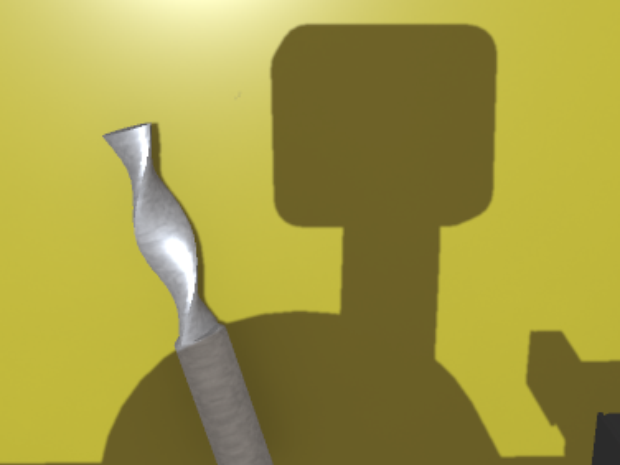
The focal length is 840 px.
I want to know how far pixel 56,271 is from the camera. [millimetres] approx. 173 millimetres
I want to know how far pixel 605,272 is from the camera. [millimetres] approx. 180 millimetres
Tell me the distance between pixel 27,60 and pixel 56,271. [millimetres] approx. 43 millimetres
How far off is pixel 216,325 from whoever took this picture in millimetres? approx. 173 millimetres
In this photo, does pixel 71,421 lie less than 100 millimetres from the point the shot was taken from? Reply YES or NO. NO
